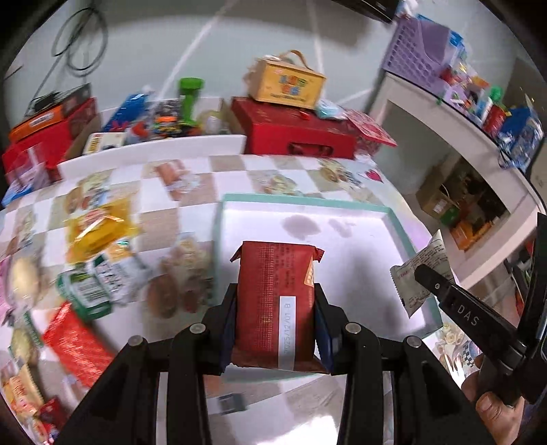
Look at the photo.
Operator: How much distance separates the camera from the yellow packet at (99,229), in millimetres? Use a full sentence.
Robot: The camera's distance to the yellow packet at (99,229) comes out to 192 mm.
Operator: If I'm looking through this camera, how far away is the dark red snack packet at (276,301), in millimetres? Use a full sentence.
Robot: From where the picture was taken, the dark red snack packet at (276,301) is about 102 mm away.
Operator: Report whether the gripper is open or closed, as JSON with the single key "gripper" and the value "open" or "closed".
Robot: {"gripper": "closed"}
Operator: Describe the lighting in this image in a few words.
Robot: Bright indoor lighting
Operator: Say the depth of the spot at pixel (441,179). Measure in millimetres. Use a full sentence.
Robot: In camera coordinates, the spot at pixel (441,179) has a depth of 1184 mm.
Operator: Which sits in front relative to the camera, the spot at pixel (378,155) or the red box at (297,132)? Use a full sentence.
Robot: The nearer to the camera, of the spot at pixel (378,155) and the red box at (297,132), is the red box at (297,132).
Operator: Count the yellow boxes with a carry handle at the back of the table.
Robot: One
